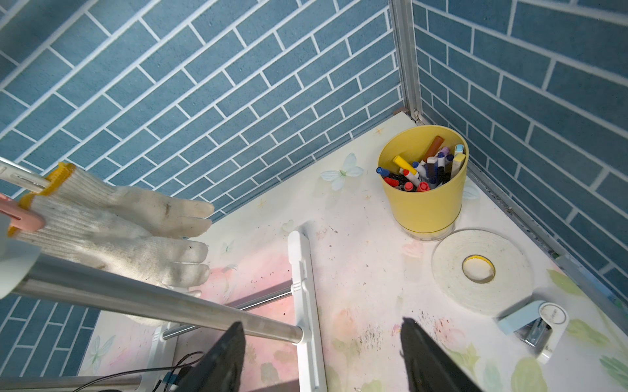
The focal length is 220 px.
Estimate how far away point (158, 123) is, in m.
0.498
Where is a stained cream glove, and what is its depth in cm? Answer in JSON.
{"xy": [171, 217], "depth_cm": 23.8}
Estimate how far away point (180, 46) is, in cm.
41.8
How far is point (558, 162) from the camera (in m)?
0.289
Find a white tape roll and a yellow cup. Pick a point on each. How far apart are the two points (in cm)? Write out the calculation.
White tape roll: at (487, 296), depth ≈ 31.8 cm
Yellow cup: at (426, 213), depth ≈ 32.1 cm
Gap across the image ≈ 14.2 cm
Depth gap = 32.1 − 31.8 = 0.3 cm
Distance = √(gap across the image² + depth gap²) = √(14.2² + 0.3²) = 14.2 cm
